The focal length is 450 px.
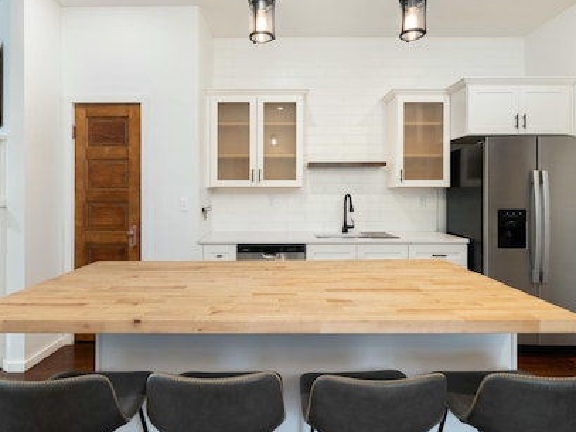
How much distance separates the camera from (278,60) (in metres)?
4.66

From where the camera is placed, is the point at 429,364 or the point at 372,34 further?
the point at 372,34

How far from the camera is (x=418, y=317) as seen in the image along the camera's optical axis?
1323 millimetres

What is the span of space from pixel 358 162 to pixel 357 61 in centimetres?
108

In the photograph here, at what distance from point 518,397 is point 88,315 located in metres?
1.28

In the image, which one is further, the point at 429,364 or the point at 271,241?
the point at 271,241

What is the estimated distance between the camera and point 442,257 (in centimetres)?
396

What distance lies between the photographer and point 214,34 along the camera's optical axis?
4.60 metres

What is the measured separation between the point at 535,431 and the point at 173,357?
1.25 m

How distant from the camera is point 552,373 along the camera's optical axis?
3216 millimetres

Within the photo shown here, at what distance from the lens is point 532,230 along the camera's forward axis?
3.63m

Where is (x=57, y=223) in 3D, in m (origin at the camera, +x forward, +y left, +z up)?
(3.89, 1.96, -0.07)

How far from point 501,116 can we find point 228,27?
8.63ft

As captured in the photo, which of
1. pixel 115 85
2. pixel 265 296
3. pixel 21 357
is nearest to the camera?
pixel 265 296

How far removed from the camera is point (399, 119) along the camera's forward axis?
428 cm

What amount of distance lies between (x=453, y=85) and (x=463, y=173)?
81 centimetres

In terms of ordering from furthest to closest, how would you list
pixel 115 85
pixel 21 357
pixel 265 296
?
pixel 115 85 → pixel 21 357 → pixel 265 296

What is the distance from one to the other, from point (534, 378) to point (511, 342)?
510 millimetres

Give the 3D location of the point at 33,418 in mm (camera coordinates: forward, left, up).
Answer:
(1248, 711, -567)

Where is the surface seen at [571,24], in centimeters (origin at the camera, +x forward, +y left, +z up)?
(402, -247, 166)

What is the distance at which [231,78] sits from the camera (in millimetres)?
4671

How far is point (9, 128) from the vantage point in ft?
11.5

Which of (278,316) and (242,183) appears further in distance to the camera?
(242,183)
